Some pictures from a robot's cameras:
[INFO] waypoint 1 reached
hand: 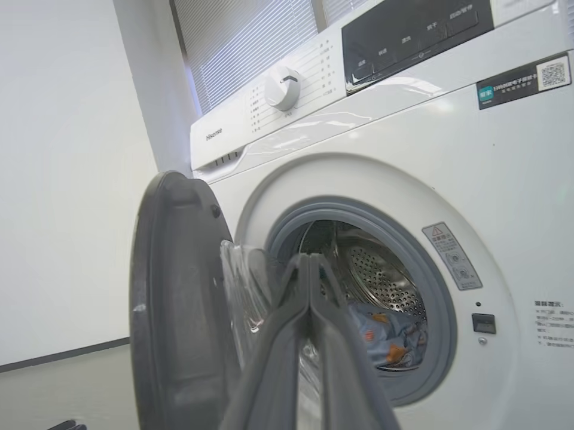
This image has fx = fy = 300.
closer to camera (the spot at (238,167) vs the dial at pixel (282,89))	The dial at pixel (282,89).
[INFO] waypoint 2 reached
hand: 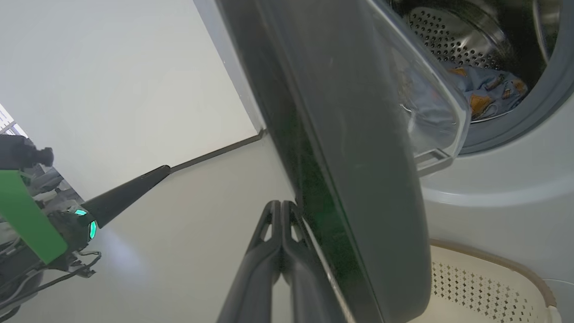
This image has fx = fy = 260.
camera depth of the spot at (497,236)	35.5 cm.
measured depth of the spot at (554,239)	30.1 cm.
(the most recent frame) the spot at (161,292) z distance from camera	70.9 cm.
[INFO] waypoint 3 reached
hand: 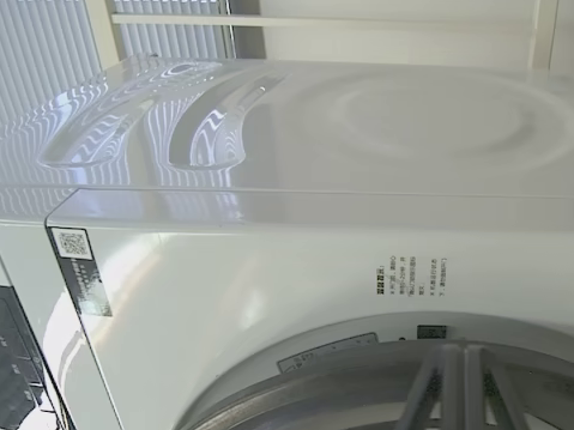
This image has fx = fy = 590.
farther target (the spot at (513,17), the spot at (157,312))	The spot at (513,17).
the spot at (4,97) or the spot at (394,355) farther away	The spot at (4,97).
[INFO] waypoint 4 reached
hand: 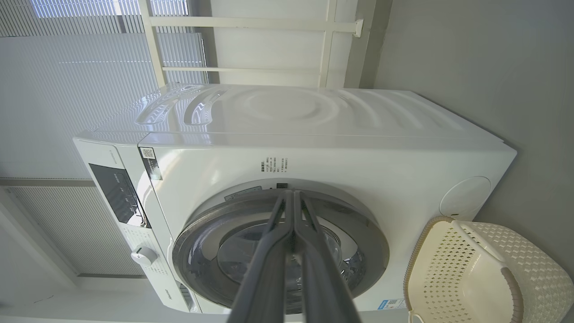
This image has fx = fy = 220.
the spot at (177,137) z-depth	36.9 cm.
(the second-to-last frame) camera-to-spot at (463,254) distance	34.1 cm.
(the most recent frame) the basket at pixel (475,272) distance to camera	47.6 cm.
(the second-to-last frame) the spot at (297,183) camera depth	40.7 cm.
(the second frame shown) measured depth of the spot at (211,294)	64.1 cm.
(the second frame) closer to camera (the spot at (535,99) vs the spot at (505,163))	The spot at (535,99).
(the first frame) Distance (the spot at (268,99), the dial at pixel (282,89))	3.3 cm.
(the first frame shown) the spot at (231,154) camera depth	56.3 cm.
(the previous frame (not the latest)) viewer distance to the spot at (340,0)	105.3 cm.
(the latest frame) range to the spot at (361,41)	90.5 cm.
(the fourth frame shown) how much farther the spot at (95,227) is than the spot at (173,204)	106.2 cm.
